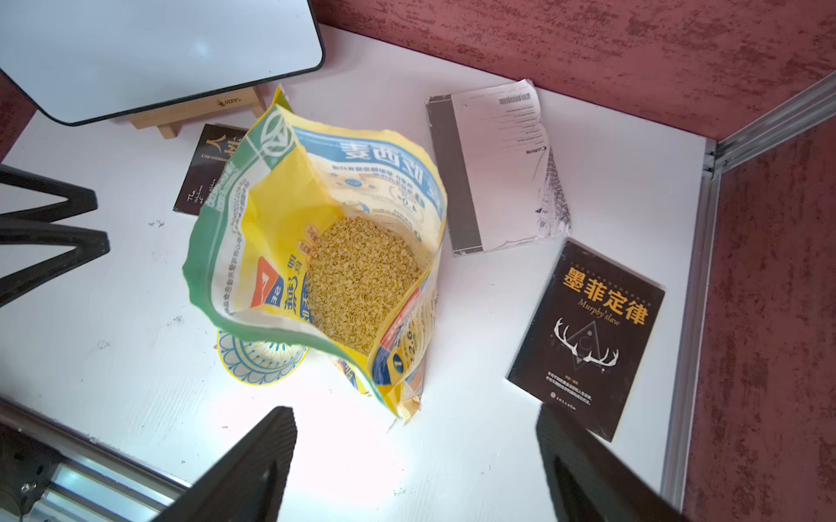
### For the next grasp on the oats, shift left or shift right?
left

### how much to nudge the hand left or right for the booklet
Roughly is fine.
122mm to the right

### Tool tip moves 1000mm along its heading. Still short of the booklet afterwards?
nope

### Give the along-axis distance from the fingertip plane to the oats. Roughly is fine.
228mm

